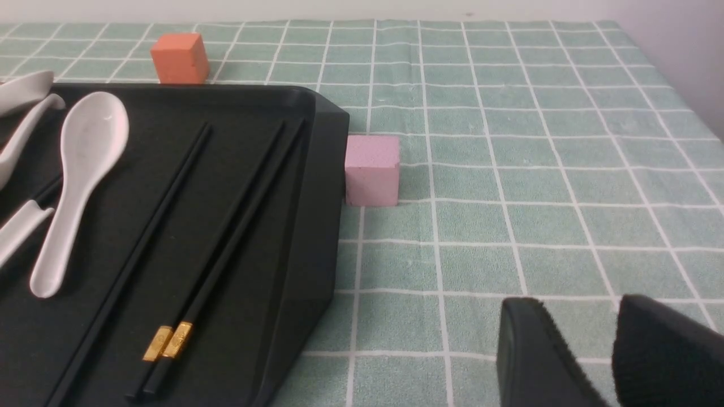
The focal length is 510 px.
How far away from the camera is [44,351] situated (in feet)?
0.899

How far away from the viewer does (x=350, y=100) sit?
1.545ft

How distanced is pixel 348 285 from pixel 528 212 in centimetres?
13.7

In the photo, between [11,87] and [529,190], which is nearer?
[529,190]

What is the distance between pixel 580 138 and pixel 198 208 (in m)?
0.303

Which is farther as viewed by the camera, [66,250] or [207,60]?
[207,60]

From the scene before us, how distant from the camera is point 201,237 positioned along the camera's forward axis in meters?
0.334

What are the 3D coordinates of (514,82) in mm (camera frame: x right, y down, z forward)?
(135, -125, 492)

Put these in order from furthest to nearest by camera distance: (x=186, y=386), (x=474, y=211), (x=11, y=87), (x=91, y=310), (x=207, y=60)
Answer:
(x=207, y=60) > (x=11, y=87) > (x=474, y=211) > (x=91, y=310) > (x=186, y=386)

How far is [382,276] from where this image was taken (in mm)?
310

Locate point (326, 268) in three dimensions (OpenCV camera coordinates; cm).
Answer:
(-2.5, 3.0, 27.2)

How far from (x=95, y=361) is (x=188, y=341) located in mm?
48

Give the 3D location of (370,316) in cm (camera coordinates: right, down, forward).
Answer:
(-0.1, 5.8, 28.8)

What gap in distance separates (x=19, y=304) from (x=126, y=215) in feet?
0.274

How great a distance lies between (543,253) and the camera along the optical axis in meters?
0.324

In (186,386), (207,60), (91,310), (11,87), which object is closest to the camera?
(186,386)

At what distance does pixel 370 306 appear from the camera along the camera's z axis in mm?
293

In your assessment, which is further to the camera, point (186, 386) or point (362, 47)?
point (362, 47)

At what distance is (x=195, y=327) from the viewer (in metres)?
0.281

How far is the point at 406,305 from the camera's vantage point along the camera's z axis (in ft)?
0.961

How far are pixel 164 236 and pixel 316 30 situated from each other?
1.147ft

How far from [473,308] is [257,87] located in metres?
0.280

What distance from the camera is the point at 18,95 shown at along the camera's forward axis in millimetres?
441
